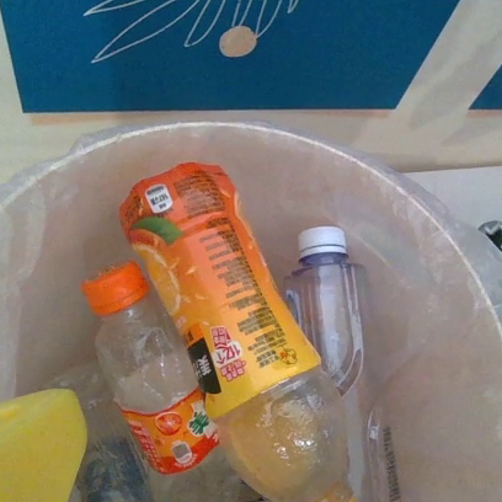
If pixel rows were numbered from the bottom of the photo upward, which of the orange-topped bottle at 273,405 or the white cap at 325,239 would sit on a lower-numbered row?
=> the orange-topped bottle
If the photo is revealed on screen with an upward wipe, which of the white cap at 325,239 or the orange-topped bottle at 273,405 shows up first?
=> the orange-topped bottle
